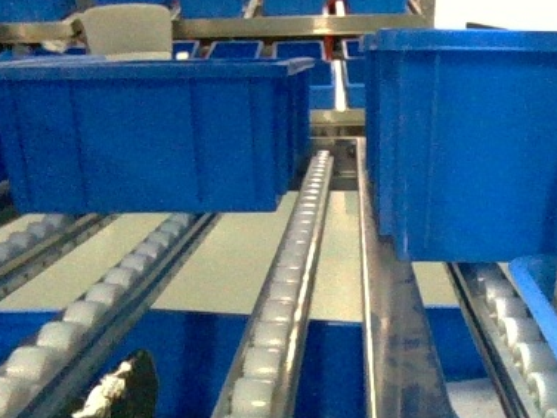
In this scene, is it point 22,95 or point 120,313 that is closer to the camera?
point 120,313

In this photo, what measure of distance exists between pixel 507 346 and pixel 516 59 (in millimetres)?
196

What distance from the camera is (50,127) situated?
703 mm

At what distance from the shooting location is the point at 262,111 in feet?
2.222

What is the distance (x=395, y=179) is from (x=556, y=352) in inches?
7.32

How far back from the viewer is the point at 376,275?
17.27 inches

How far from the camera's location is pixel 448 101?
410mm

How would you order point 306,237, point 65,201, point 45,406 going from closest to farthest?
point 45,406 → point 306,237 → point 65,201

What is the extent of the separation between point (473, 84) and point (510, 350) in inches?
7.23

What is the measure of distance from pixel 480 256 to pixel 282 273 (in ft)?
0.559

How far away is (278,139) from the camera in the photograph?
721 millimetres

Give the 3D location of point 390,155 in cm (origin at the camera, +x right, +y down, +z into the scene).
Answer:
(8.6, -4.1, 45.1)

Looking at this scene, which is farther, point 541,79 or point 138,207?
point 138,207

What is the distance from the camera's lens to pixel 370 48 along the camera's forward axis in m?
0.487

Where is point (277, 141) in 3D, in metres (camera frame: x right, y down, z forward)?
(0.000, -0.079, 0.704)

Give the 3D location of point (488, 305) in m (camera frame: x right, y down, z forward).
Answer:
(0.160, 0.074, 0.440)

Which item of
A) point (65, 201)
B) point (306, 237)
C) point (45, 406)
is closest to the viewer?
point (45, 406)

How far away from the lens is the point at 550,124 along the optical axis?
1.330 feet

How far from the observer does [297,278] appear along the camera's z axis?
20.26 inches

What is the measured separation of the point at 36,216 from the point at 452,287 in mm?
503

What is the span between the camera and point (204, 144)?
27.26 inches

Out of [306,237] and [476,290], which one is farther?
[306,237]

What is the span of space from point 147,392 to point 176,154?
2.014ft
